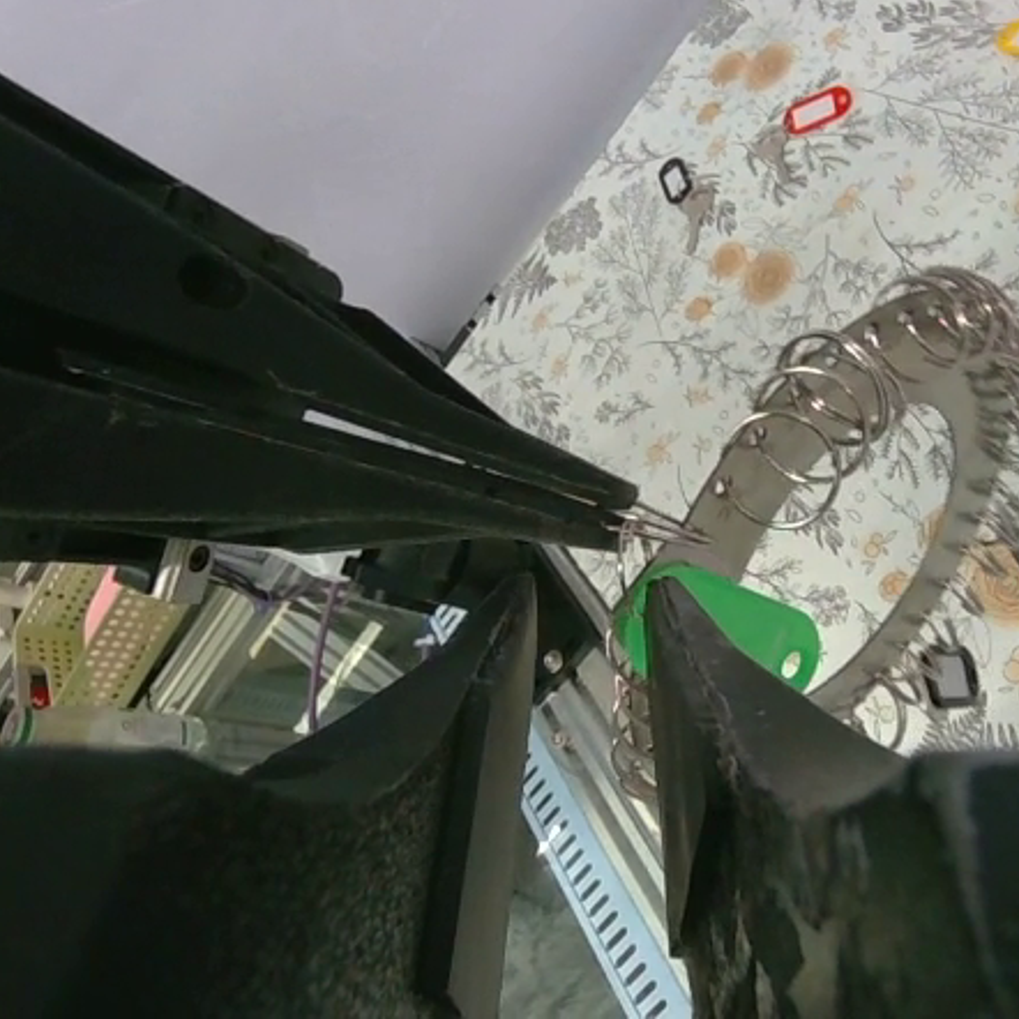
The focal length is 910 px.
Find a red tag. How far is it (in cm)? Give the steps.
Pixel: (810, 114)
Endpoints: (785, 126), (851, 93)
Size in the image = √((851 − 785)² + (126 − 93)²) = 74 px
Physical size ≈ 4.8 cm
Distance from the camera = focal length × physical size / size in the image = 910 × 4.8 / 74 = 59.0 cm
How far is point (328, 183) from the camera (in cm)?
74.7
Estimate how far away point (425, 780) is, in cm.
6.6
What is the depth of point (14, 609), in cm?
130.5
